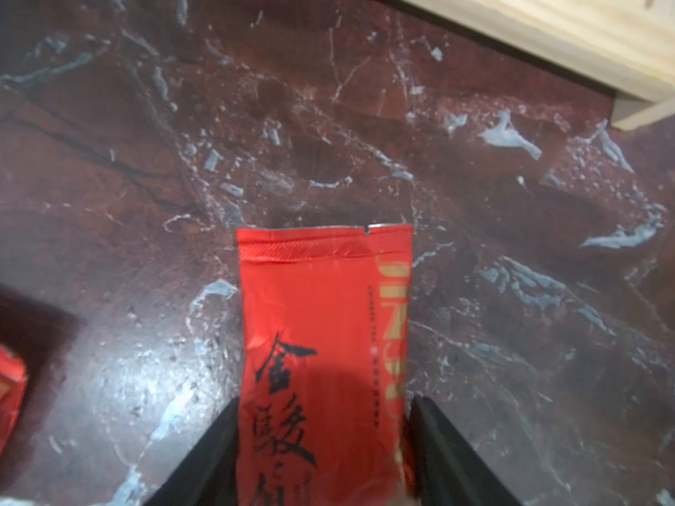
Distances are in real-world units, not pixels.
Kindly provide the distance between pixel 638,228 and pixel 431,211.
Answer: 8.8 cm
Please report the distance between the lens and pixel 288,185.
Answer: 10.3 cm
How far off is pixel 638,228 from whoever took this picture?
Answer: 12.0 cm
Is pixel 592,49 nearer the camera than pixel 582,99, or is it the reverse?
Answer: pixel 592,49
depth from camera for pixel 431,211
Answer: 11.0 cm
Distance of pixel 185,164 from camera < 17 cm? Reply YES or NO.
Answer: YES
